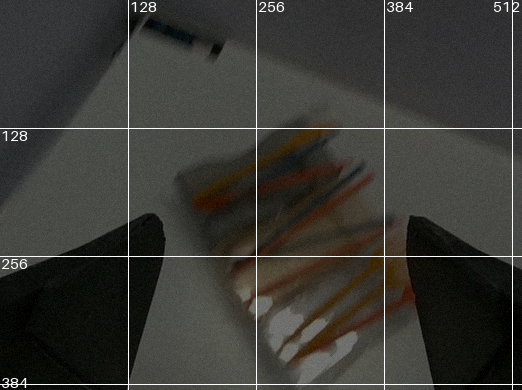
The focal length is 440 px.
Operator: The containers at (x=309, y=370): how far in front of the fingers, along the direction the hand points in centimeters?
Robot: approx. 4.5 centimeters
